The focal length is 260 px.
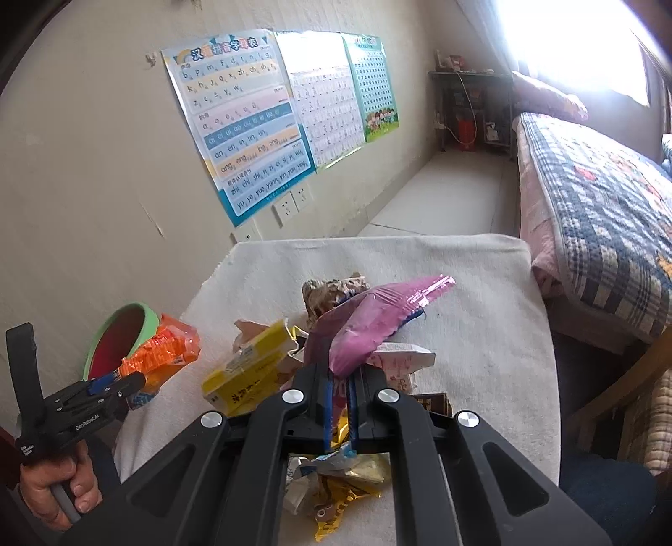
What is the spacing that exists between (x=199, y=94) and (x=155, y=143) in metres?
0.178

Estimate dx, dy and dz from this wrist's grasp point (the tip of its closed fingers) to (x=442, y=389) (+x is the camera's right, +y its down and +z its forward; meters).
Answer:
(0.101, 0.067, 0.091)

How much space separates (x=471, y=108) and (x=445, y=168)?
738mm

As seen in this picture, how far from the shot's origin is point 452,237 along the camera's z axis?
14.38 inches

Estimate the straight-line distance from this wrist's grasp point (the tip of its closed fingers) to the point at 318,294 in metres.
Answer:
0.147

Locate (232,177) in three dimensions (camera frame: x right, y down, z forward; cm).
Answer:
(-29.8, -30.2, 65.1)

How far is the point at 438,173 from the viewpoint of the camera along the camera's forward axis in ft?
5.129

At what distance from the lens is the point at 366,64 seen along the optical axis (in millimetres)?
905

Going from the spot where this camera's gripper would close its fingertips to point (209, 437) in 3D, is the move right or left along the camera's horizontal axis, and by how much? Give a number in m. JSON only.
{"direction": "left", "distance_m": 0.036}

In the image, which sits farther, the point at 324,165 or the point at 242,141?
the point at 324,165

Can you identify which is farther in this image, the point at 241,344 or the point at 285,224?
the point at 285,224

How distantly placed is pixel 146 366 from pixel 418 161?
185.8cm

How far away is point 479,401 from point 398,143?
148.5 centimetres

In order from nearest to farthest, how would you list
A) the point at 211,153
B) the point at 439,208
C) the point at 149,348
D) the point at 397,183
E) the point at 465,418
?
the point at 465,418 < the point at 149,348 < the point at 211,153 < the point at 439,208 < the point at 397,183

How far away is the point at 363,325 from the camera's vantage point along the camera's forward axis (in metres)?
0.102

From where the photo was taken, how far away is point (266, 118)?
0.662 m

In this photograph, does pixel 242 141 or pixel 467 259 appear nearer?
pixel 467 259

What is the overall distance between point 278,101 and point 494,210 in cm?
115.4

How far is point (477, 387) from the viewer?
0.211 meters

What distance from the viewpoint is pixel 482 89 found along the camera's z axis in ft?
4.752

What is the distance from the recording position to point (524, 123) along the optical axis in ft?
2.983

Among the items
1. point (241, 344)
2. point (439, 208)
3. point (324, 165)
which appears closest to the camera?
point (241, 344)

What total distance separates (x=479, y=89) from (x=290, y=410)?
8.179 feet

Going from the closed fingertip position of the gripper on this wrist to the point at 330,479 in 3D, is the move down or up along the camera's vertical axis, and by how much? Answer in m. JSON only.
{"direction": "down", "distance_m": 0.111}

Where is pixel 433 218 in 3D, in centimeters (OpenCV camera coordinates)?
(48.5, -32.6, 120.5)

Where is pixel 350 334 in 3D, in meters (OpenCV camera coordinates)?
(0.005, 0.020, 0.099)

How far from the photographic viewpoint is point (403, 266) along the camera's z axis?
354 mm
